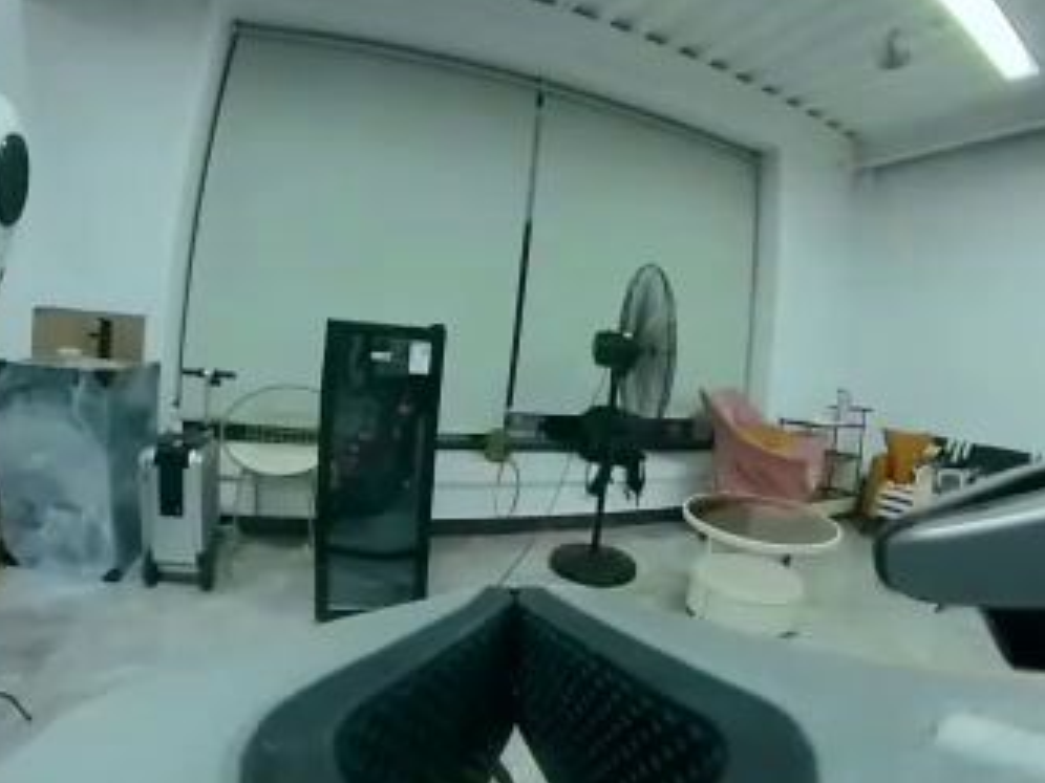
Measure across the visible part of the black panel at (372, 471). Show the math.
Actual size ≈ 38.8 cm
Opposite edges: (317, 468), (433, 476)
Size in pixels = √((433 - 317)² + (476 - 468)²) = 116 px
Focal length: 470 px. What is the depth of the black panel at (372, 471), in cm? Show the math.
Depth = focal length × actual size / size in pixels = 470 × 38.8 / 116 = 157.2 cm
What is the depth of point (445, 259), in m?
2.605
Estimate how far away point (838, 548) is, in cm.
239.5
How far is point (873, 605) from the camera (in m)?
1.734
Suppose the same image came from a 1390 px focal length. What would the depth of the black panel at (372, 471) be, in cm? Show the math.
Depth = focal length × actual size / size in pixels = 1390 × 38.8 / 116 = 464.9 cm
